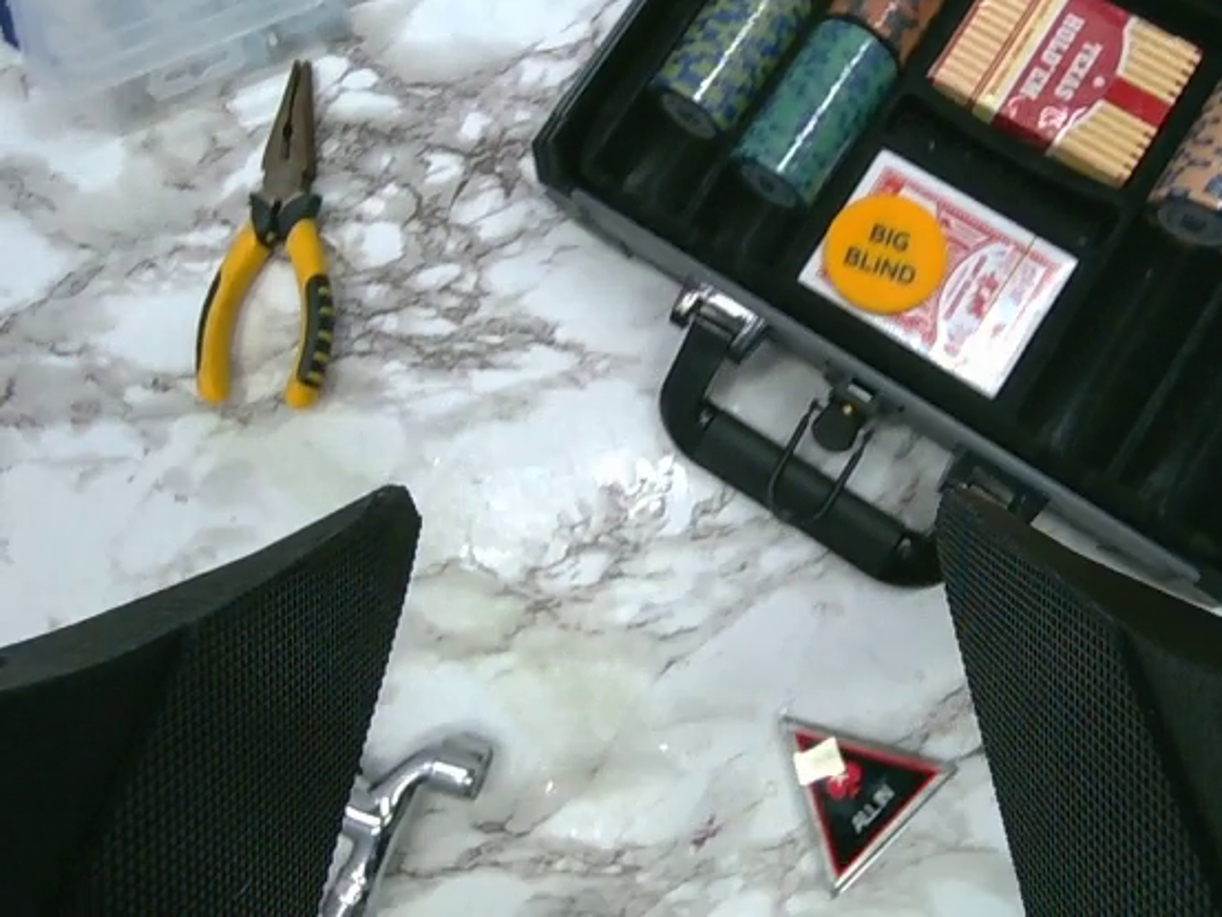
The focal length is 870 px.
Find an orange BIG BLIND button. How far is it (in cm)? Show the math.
Pixel: (885, 248)
Opposite edges: (823, 254), (946, 254)
Size in the image = 946 - 823 = 123 px
Physical size ~ 4.9 cm
Distance from the camera = focal length * physical size / size in the image = 870 * 4.9 / 123 = 34.7 cm
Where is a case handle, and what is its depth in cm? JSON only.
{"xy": [796, 476], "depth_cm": 34.4}
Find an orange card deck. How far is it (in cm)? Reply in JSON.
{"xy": [1066, 51], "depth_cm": 35.3}
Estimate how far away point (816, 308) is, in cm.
33.7
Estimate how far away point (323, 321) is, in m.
0.38
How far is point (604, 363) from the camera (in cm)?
37.9
